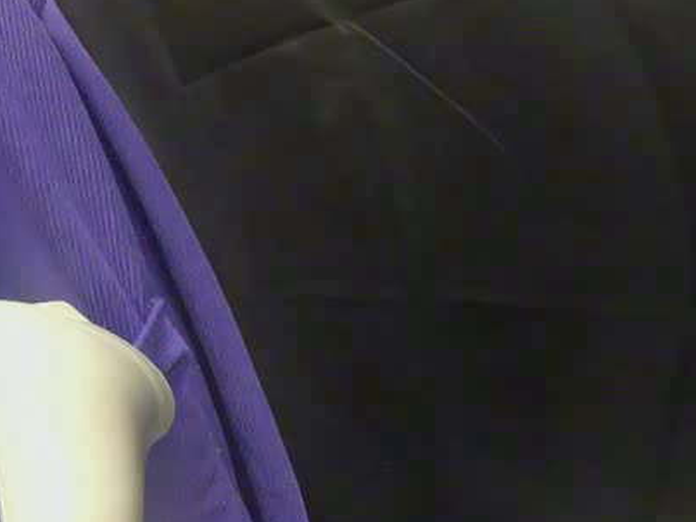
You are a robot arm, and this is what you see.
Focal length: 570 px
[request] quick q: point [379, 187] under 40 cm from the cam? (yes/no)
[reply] No
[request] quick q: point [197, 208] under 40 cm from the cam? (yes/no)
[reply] No
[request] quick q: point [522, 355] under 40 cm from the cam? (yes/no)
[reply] No
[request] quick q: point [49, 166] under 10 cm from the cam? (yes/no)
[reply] No
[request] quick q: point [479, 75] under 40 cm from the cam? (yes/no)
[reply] No
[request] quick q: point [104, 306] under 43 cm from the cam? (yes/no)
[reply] Yes
